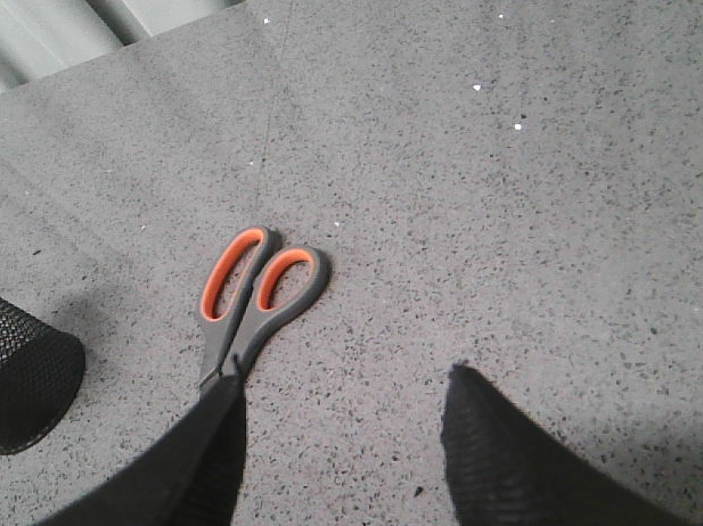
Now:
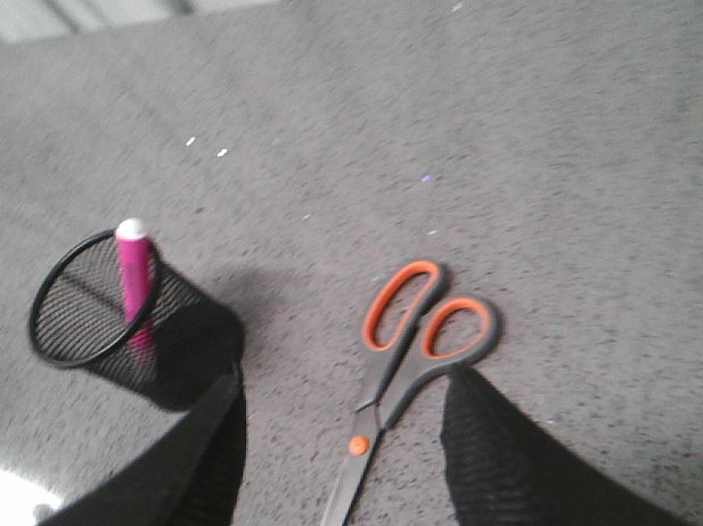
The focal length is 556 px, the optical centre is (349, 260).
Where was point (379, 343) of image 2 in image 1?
[218, 314]
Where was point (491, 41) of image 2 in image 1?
[297, 39]
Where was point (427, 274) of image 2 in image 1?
[259, 242]
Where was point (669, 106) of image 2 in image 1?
[448, 51]
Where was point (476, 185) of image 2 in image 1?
[297, 156]
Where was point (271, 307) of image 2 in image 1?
[112, 320]
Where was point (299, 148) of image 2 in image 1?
[132, 170]
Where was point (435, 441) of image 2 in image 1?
[281, 390]
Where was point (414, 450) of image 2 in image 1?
[262, 404]
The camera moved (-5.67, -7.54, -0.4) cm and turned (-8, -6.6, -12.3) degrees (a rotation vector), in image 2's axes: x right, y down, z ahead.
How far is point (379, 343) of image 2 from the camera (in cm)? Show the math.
Same point in image 1: (218, 314)
Lens distortion: small
With the camera's turn undone = (218, 314) rotated by (8, 6.6, 12.3) degrees = (284, 215)
Disparity in y = 215 − 343 = -128 px
Pixels from centre = 215 − 260 = -45 px
Depth = (focal length × move down − pixels from centre × move ahead) / disparity = (556 × (-7.54) − (-45) × (-0.4)) / (-128) = (-4192.24 − 18) / (-128) = -4210.24 / (-128) = 32.9 cm
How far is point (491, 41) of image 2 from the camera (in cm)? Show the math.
Same point in image 1: (297, 39)
Lens distortion: small
With the camera's turn undone = (297, 39) rotated by (8, 6.6, 12.3) degrees = (420, -56)
Disparity in y = -56 − 41 = -97 px
Pixels from centre = -56 − 260 = -316 px
Depth = (focal length × move down − pixels from centre × move ahead) / disparity = (556 × (-7.54) − (-316) × (-0.4)) / (-97) = (-4192.24 − 126.4) / (-97) = -4318.64 / (-97) = 44.5 cm
